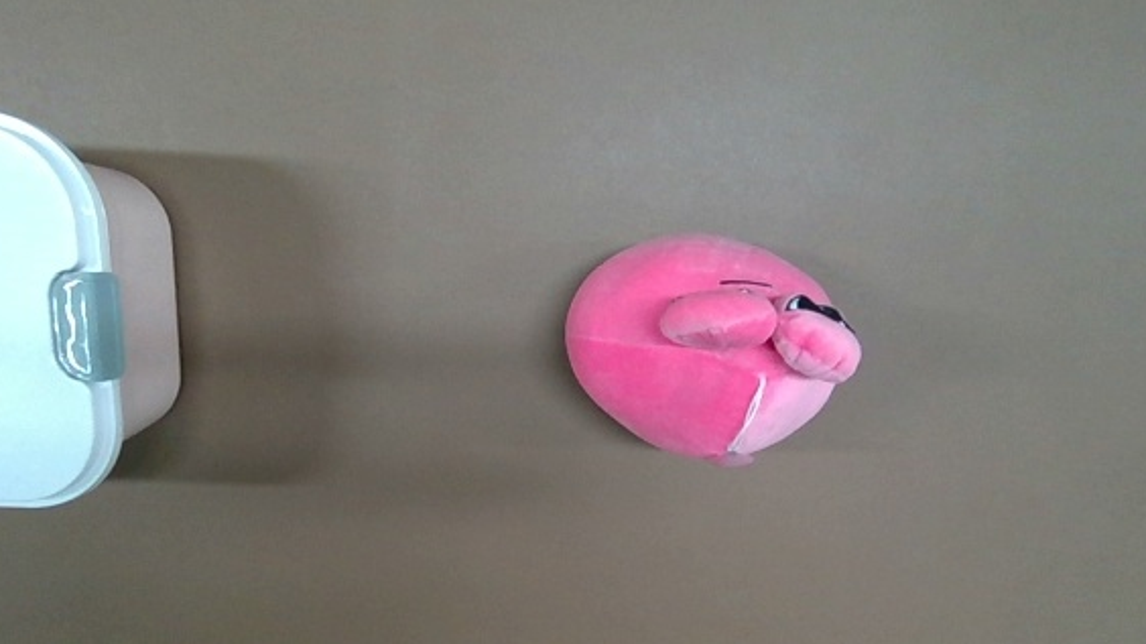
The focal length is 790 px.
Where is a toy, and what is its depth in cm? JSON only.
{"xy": [708, 346], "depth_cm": 44.2}
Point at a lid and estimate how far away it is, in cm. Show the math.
Location: (23, 336)
Endpoints: (21, 122), (21, 504)
Span in the image = 504 − 122 = 382 px
Real span ≈ 22.9 cm
Depth = focal length × real span / span in the image = 790 × 22.9 / 382 = 47.4 cm
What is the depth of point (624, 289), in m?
0.495
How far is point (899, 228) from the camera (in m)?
0.583
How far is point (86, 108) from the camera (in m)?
0.573
